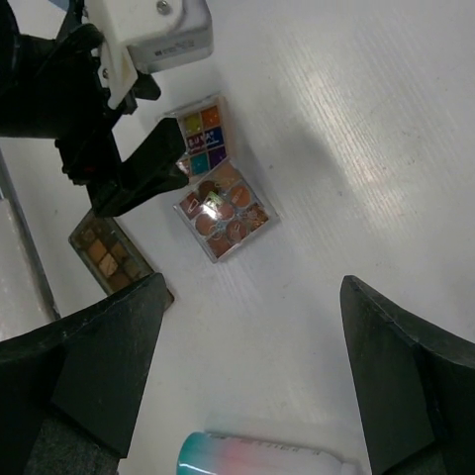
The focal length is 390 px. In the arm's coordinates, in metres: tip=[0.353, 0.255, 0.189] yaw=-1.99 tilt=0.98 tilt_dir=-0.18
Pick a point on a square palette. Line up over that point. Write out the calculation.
Square palette: pixel (104, 247)
Where the gripper would land: (334, 272)
Error right in the picture ≈ -0.230 m
Error up in the picture ≈ 0.022 m
Picture right, in the arm's axes = (cos(yaw), sin(yaw)) = (cos(-1.99), sin(-1.99)) = (-0.407, -0.913)
Picture up, in the arm's axes = (-sin(yaw), cos(yaw)) = (0.913, -0.407)
Move = error right × picture right + error up × picture up = -0.230 × (-0.407, -0.913) + 0.022 × (0.913, -0.407) = (0.114, 0.201) m
New position = tip + move = (0.353, 0.255) + (0.114, 0.201) = (0.467, 0.456) m
Distance to move = √(0.114² + 0.201²) = 0.231 m
Lined up before the move (within 0.02 m)? 0.231 ≥ 0.02, so no
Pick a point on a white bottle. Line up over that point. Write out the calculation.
White bottle: pixel (210, 454)
Where the gripper would land: (334, 272)
Error right in the picture ≈ -0.095 m
Error up in the picture ≈ -0.144 m
Picture right, in the arm's axes = (cos(yaw), sin(yaw)) = (cos(-1.99), sin(-1.99)) = (-0.407, -0.913)
Picture up, in the arm's axes = (-sin(yaw), cos(yaw)) = (0.913, -0.407)
Move = error right × picture right + error up × picture up = -0.095 × (-0.407, -0.913) + (-0.144) × (0.913, -0.407) = (-0.093, 0.145) m
New position = tip + move = (0.353, 0.255) + (-0.093, 0.145) = (0.260, 0.400) m
Distance to move = √((-0.093)² + 0.145²) = 0.172 m
Lined up before the move (within 0.02 m)? 0.172 ≥ 0.02, so no
